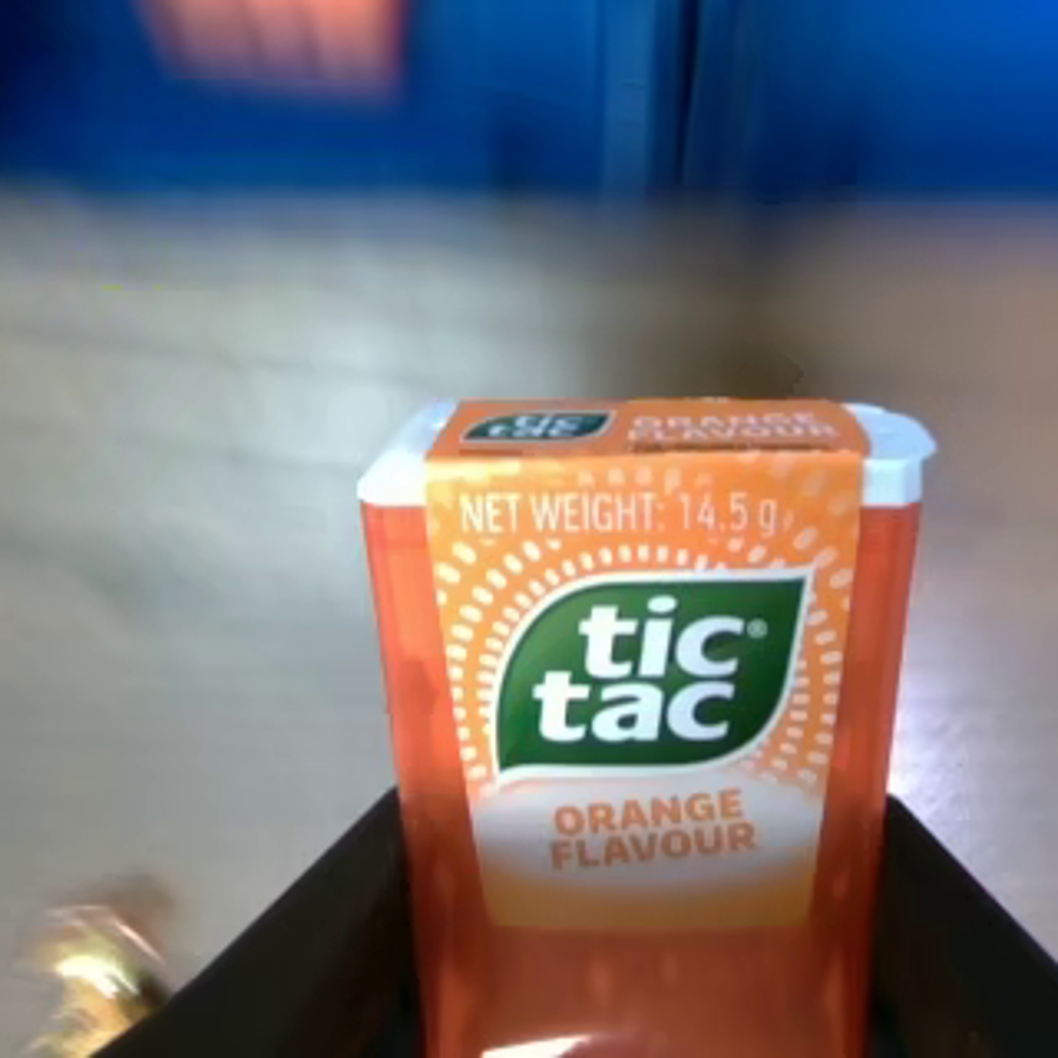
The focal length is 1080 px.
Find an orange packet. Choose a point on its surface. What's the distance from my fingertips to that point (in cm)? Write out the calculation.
Where the fingertips would meet: at (624, 862), depth ≈ 9.6 cm
Orange packet: at (639, 550), depth ≈ 6.9 cm
Forward = object depth - fingertip depth = 6.9 - 9.6 = -2.7 cm
Right of the fingertips ≈ 0.1 cm
Down from the fingertips ≈ -3.0 cm
Distance = √(forward² + right² + down²) = √((-2.7)² + 0.1² + (-3.0)²) = 4.0 cm
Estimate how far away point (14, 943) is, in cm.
17.6
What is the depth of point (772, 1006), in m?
0.078
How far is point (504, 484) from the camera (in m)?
0.068
